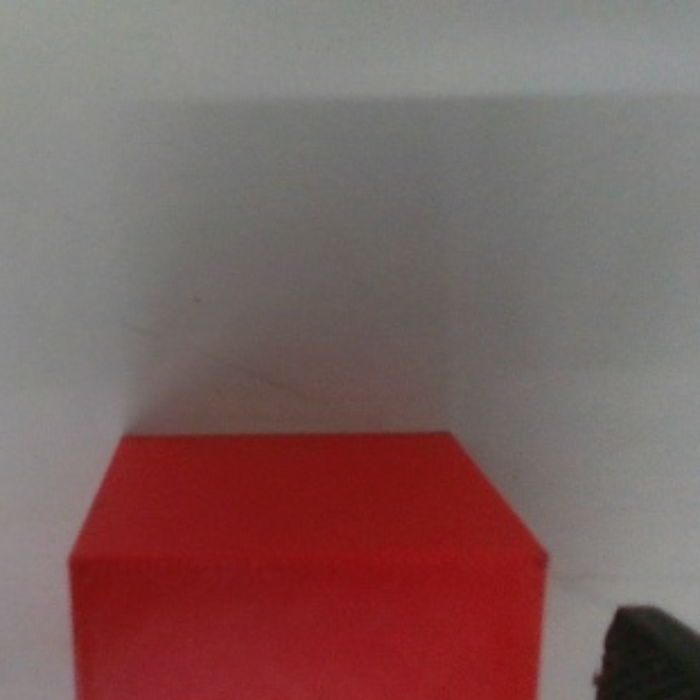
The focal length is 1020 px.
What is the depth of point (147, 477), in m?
0.124
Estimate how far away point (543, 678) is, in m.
0.155
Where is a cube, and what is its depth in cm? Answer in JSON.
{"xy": [301, 615], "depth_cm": 10.2}
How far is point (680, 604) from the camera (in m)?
0.153
